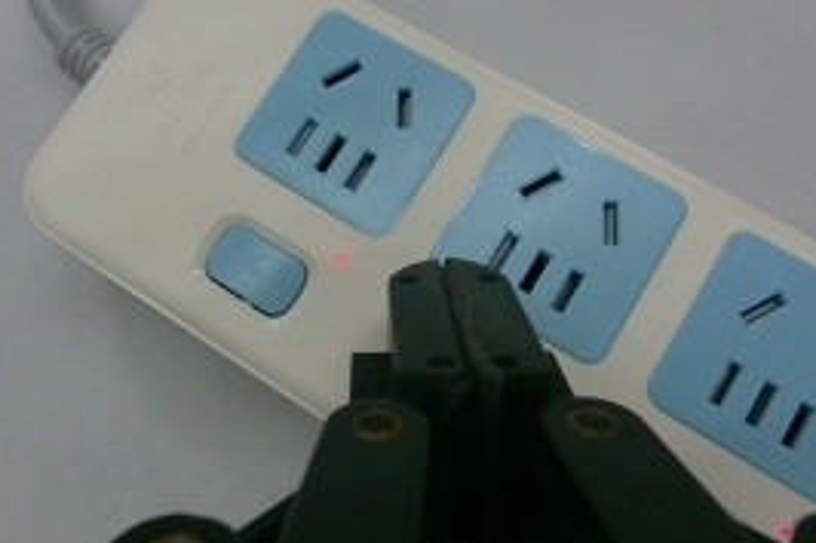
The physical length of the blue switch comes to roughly 1.8 centimetres.
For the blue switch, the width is 1.1 centimetres.
